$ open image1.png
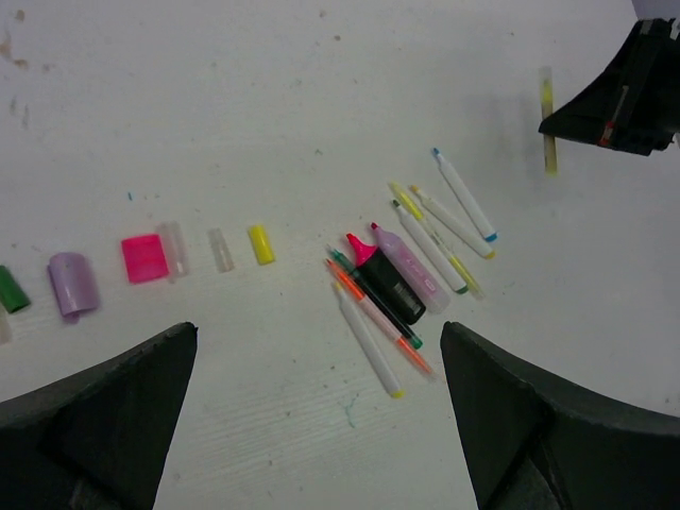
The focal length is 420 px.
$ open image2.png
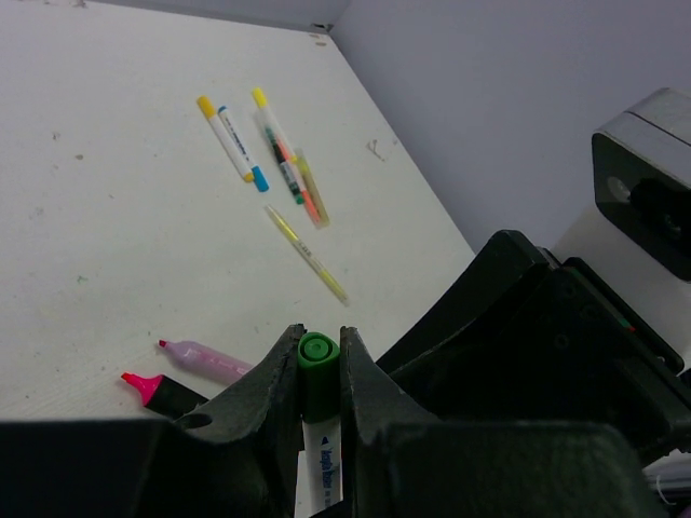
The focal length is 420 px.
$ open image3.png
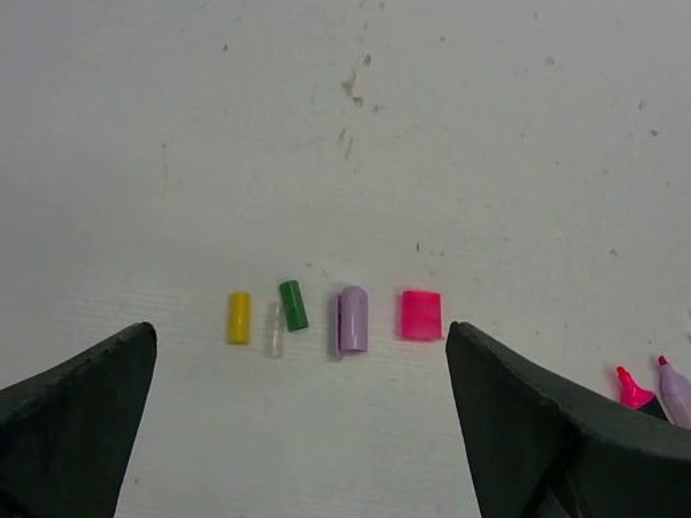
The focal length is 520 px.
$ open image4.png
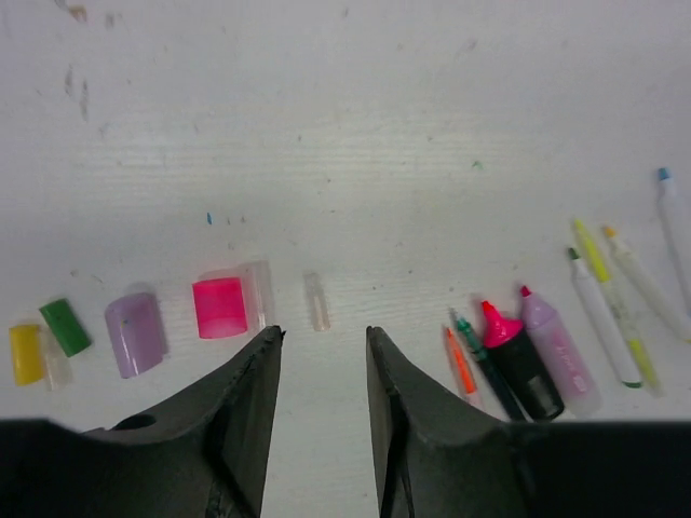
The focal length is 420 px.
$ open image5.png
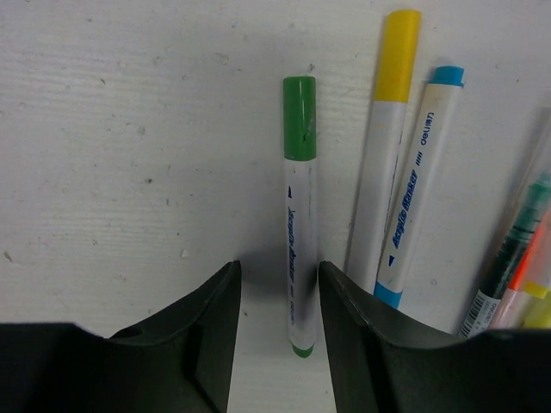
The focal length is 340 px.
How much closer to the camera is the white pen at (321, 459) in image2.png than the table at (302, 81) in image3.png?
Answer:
22.6 centimeters.
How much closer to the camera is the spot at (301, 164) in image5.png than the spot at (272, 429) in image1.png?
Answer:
18.7 centimeters.
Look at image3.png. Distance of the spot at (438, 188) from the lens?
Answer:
37.6 centimeters.
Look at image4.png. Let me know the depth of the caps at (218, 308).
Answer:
22.8 centimeters.
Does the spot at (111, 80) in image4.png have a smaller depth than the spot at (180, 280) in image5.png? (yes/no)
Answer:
No.
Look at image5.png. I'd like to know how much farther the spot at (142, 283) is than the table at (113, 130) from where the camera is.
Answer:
2.1 centimeters.
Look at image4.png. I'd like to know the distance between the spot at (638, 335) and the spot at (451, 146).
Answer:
18.6 centimeters.
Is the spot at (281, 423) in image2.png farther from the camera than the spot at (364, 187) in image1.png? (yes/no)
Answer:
No.
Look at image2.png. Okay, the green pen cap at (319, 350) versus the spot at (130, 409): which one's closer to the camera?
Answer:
The green pen cap at (319, 350).
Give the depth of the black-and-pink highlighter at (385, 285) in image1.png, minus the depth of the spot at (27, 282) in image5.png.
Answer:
20.9 centimeters.
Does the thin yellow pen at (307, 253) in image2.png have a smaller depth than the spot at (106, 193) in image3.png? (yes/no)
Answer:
No.
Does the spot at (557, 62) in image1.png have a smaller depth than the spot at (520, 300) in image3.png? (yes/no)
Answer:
No.
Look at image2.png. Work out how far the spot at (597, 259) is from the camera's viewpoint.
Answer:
15.0 centimeters.
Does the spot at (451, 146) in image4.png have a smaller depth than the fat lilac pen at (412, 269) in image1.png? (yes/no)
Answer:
Yes.
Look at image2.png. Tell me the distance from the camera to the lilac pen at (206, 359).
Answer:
36.0 centimeters.
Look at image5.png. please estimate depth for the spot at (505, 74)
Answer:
13.0 centimeters.
